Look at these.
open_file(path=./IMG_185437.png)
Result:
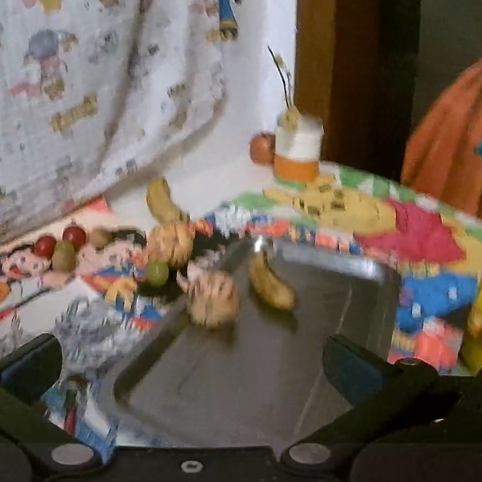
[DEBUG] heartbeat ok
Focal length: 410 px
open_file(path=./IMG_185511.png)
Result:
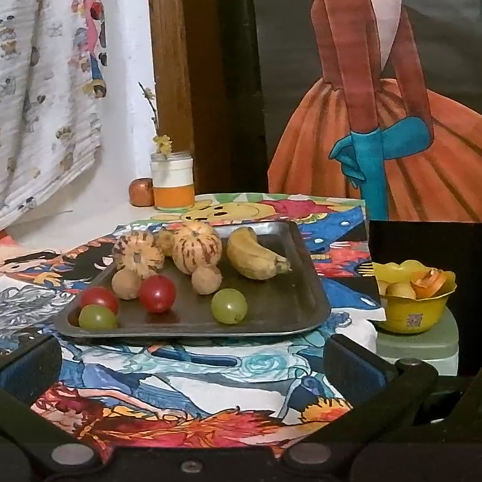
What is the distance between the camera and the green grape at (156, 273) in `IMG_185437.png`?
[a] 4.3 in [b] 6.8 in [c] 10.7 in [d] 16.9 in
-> [d] 16.9 in
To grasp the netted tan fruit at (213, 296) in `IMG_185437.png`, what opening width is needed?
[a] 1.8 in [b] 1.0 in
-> [a] 1.8 in
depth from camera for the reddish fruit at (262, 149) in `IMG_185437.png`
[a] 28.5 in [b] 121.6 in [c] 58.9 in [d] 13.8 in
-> [a] 28.5 in
